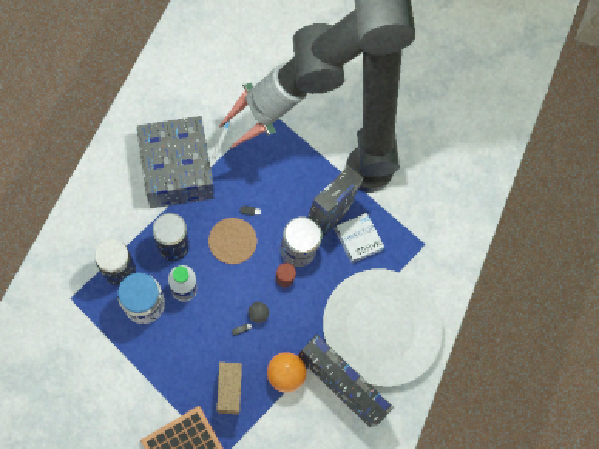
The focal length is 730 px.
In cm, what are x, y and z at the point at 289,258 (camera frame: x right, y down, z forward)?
(-2.2, 6.8, 148.1)

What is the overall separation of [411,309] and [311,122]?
45.7 cm

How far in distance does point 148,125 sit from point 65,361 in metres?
0.511

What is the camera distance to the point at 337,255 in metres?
1.539

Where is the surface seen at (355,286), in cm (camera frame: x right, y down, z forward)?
(11.1, 12.4, 150.7)

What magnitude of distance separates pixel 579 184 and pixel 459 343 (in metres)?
0.719

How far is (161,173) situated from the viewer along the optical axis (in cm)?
146.8

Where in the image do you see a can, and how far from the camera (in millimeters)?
(300,241), 1426 millimeters

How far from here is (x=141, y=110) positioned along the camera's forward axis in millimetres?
1606

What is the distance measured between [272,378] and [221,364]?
10.1 cm

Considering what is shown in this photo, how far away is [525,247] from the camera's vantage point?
2583 mm

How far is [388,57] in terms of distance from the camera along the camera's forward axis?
1.108m

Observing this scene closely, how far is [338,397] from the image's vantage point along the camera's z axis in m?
1.443

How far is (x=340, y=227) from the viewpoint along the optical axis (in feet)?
5.028

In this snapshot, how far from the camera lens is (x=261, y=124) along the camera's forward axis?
1296mm

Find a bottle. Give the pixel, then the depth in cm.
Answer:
(182, 283), 138.2 cm

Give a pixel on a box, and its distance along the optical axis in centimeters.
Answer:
[358,238], 152.9 centimeters
